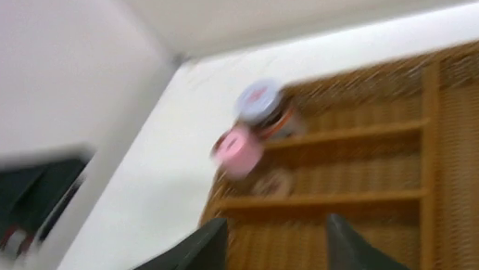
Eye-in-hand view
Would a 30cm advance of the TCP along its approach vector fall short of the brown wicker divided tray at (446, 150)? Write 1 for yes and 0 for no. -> 0
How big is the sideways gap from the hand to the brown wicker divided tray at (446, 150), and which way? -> 0.181m to the right
